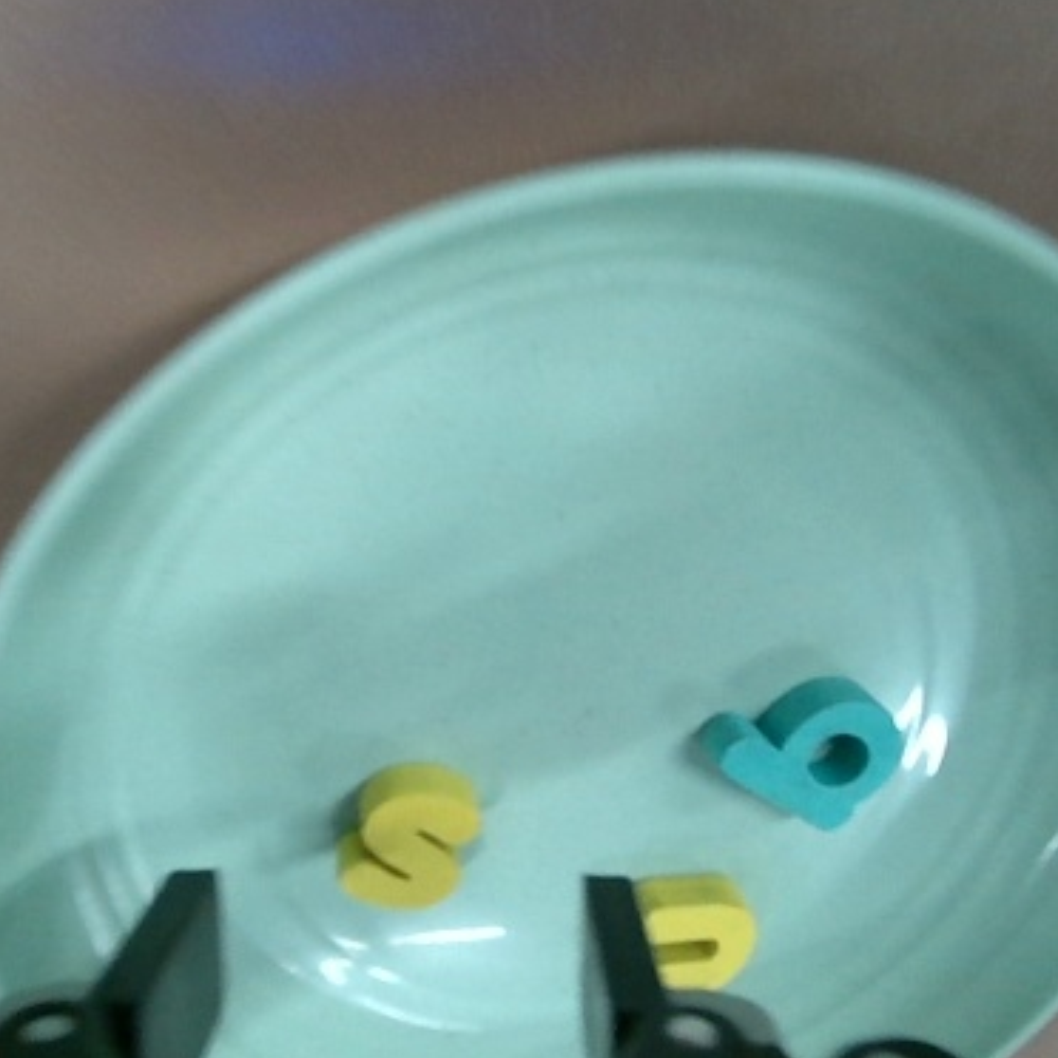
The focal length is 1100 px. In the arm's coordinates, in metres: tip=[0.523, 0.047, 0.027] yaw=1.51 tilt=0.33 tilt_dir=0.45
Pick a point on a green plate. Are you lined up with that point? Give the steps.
Green plate: pixel (615, 450)
Going straight down, the gripper lands at: (393, 852)
Error right in the image: about 0.036 m
Error up in the image: about 0.066 m
Image right, in the arm's axes = (cos(yaw), sin(yaw)) = (cos(1.51), sin(1.51)) = (0.061, 0.998)
Image up, in the arm's axes = (-sin(yaw), cos(yaw)) = (-0.998, 0.061)
Move = error right * image right + error up * image up = 0.036 * (0.061, 0.998) + 0.066 * (-0.998, 0.061) = (-0.064, 0.040) m
New position = tip + move = (0.523, 0.047) + (-0.064, 0.040) = (0.459, 0.087) m
Distance to move = sqrt((-0.064)^2 + 0.040^2) = 0.075 m
Lined up (within 0.02 m)? 0.075 >= 0.02, so no
